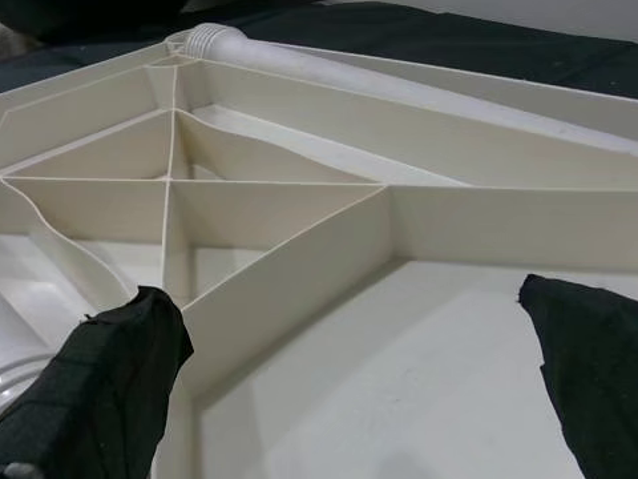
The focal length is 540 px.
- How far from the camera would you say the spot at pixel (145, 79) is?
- Roughly 41.8cm.
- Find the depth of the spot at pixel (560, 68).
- Roughly 39.4cm.
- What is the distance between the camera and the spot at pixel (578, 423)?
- Roughly 8.2cm.
